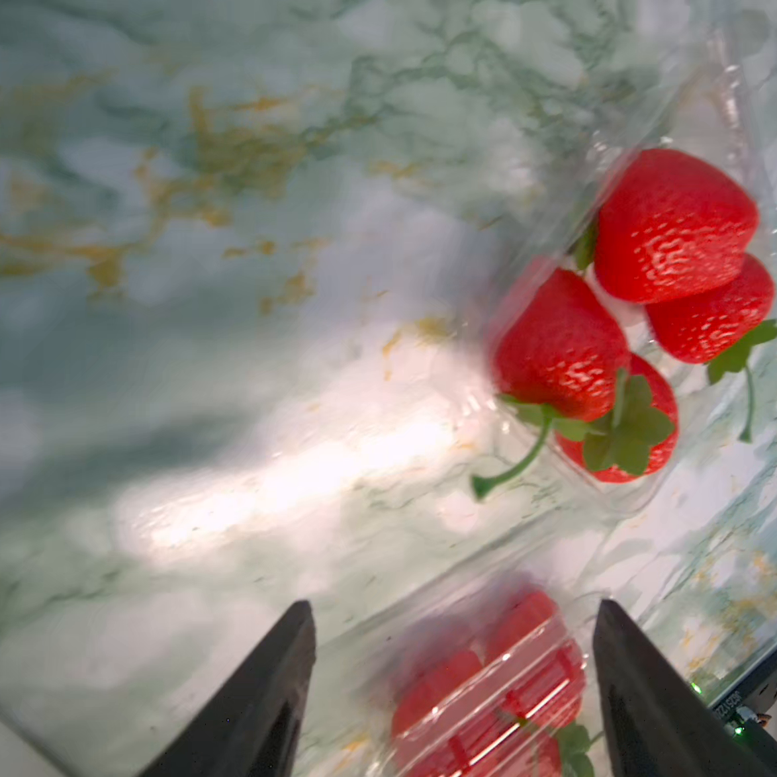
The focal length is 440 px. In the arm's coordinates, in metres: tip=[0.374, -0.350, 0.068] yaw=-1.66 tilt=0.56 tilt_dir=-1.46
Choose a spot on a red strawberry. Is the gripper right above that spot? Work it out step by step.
Red strawberry: at (678, 219)
Where the gripper would land: (361, 500)
Offset right in the image ~ 0.083 m
Offset up in the image ~ 0.074 m
Image right, in the arm's axes = (cos(yaw), sin(yaw)) = (cos(-1.66), sin(-1.66)) = (-0.089, -0.996)
Image up, in the arm's axes = (-sin(yaw), cos(yaw)) = (0.996, -0.089)
Move = offset right * image right + offset up * image up = 0.083 * (-0.089, -0.996) + 0.074 * (0.996, -0.089) = (0.066, -0.089) m
New position = tip + move = (0.374, -0.350) + (0.066, -0.089) = (0.440, -0.439) m
Length of the move = sqrt(0.066**2 + (-0.089)**2) = 0.111 m
Lined up (within 0.02 m)? 0.111 >= 0.02, so no
